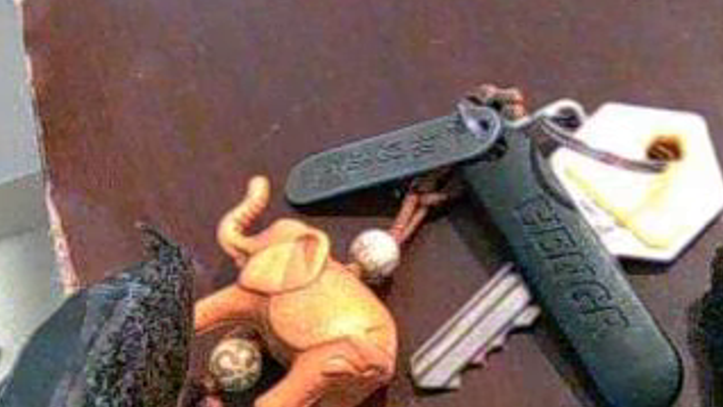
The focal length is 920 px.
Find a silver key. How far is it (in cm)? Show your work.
Location: (501, 308)
Opposite edges: (423, 387), (525, 286)
Size in the image = sqrt((525 - 423)^2 + (387 - 286)^2) = 144 px
Actual size ≈ 1.8 cm
Distance from the camera = focal length * actual size / size in the image = 920 * 1.8 / 144 = 11.5 cm
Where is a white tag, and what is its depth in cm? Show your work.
Location: (646, 217)
Opposite edges: (589, 117), (701, 230)
Size in the image = sqrt((701 - 589)^2 + (230 - 117)^2) = 159 px
Actual size ≈ 2.2 cm
Distance from the camera = focal length * actual size / size in the image = 920 * 2.2 / 159 = 12.7 cm
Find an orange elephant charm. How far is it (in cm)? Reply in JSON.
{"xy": [310, 303], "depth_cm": 11.3}
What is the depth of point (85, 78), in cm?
16.0
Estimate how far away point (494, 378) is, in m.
0.113
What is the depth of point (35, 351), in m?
0.086
